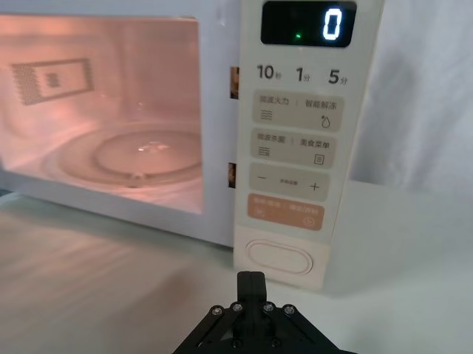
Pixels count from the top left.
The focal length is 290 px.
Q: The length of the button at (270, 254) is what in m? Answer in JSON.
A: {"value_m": 0.057}
